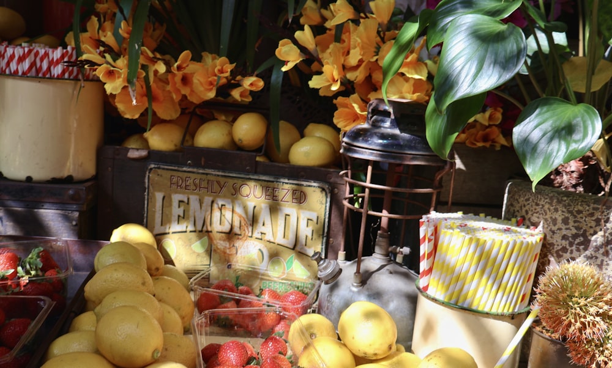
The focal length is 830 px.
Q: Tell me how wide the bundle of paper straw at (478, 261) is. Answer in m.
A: 0.122 m, roughly.
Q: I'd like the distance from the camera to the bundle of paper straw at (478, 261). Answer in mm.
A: The depth is 864 mm.
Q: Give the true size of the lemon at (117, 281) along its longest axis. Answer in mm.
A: It's about 73 mm long.
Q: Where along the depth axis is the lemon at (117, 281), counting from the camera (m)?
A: That's 0.891 m.
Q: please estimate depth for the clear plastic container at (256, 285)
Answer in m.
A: 1.031 m, roughly.
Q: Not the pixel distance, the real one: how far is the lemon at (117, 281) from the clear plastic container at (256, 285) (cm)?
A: roughly 20.0 cm
